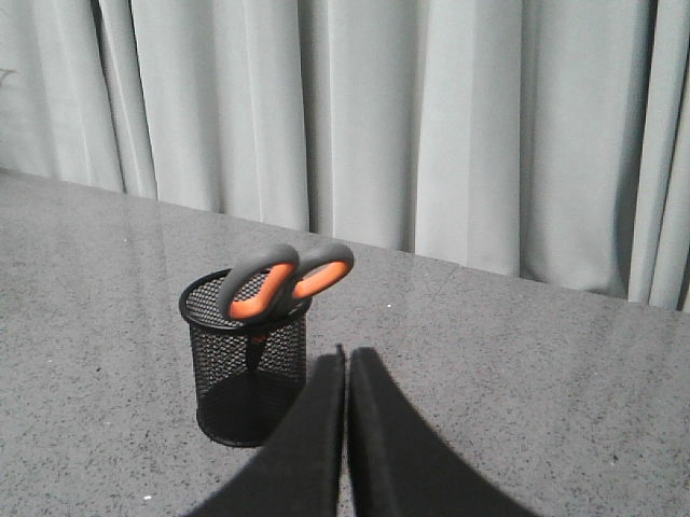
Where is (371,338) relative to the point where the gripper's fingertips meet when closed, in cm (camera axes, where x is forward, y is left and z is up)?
(37.5, -2.0, -5.4)

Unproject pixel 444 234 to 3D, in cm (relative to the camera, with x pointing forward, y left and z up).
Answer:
(65.2, -11.8, 1.6)

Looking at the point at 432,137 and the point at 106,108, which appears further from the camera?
the point at 106,108

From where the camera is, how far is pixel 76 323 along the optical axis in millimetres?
501

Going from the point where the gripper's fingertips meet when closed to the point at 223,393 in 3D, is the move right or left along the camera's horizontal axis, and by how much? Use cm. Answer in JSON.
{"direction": "left", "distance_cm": 8.5}

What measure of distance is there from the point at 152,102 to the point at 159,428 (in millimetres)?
539

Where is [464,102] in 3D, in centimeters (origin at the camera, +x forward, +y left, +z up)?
(58.0, -12.6, 15.9)

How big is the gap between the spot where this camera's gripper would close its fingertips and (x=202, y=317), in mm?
261

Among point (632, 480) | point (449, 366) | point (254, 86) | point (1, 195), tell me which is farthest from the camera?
point (1, 195)

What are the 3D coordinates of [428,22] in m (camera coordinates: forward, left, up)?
(0.586, -0.088, 0.249)

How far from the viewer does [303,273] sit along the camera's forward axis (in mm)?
307

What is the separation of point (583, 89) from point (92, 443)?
0.549 m

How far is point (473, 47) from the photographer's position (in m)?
0.554

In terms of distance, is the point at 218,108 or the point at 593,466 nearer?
the point at 593,466

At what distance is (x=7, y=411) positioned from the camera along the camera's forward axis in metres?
0.387

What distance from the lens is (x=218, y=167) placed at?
2.614 ft

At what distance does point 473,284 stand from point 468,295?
0.028m

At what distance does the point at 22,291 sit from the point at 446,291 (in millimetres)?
450

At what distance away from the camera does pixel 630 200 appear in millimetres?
582

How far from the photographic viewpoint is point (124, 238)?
2.282ft

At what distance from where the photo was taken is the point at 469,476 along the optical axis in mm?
68

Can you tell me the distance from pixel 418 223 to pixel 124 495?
1.482 ft

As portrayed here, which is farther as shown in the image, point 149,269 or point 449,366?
point 149,269

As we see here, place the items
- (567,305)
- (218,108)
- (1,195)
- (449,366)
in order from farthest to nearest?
(1,195) → (218,108) → (567,305) → (449,366)

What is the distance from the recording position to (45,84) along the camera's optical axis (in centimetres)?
83.8

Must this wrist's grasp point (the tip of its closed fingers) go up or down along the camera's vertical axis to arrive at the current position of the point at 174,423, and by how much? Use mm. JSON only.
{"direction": "down", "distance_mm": 95}

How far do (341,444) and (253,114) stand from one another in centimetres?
66.3
